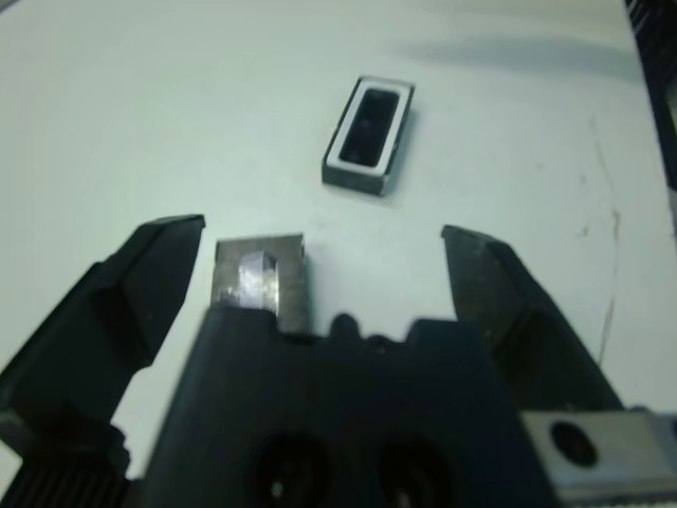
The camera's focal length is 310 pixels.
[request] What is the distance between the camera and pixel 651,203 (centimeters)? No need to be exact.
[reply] about 22cm
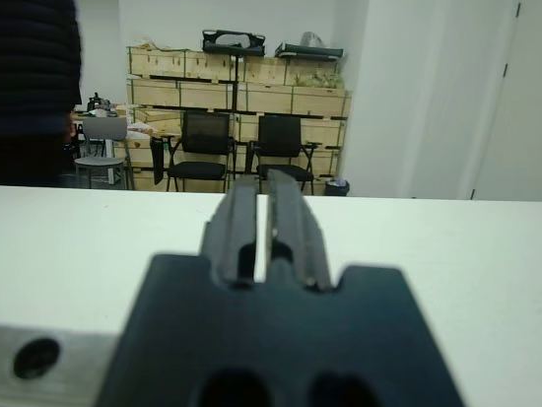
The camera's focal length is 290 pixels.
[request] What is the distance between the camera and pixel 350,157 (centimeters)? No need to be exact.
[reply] about 263cm
